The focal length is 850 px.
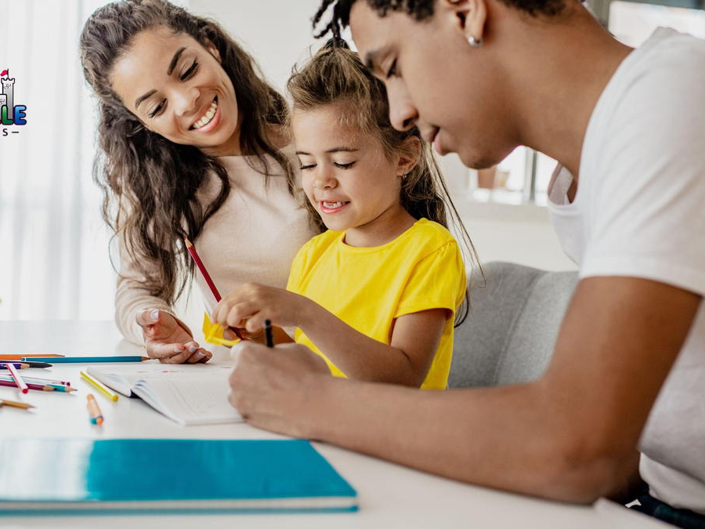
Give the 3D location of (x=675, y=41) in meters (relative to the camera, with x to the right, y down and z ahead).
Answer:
(0.29, -0.20, 0.76)

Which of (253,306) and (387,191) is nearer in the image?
(253,306)

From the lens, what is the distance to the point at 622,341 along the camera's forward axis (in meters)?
0.63

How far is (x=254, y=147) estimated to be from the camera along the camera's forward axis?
1.84m

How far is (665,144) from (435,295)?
0.62m

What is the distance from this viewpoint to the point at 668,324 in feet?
2.09

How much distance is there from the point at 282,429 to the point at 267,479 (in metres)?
0.16

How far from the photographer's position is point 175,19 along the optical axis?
1.77 m

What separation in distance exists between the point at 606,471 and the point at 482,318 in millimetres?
1240

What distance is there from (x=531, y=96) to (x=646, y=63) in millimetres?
142

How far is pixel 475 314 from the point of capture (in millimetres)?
1906

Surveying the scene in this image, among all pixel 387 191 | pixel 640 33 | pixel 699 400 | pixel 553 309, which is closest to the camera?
pixel 699 400

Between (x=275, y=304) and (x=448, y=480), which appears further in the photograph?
(x=275, y=304)

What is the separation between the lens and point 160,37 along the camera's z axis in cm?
170

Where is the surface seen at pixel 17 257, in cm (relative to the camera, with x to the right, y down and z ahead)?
(-148, -3, 369)

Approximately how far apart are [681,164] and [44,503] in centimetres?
53

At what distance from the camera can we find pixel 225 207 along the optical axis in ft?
5.98

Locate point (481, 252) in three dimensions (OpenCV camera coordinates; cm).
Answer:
(61, -6, 399)

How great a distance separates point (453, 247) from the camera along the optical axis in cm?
131

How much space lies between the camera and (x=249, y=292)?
1060mm

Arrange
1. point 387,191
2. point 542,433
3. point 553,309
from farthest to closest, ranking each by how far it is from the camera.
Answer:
point 553,309
point 387,191
point 542,433

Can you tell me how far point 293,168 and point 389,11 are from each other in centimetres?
96

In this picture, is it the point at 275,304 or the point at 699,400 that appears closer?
the point at 699,400
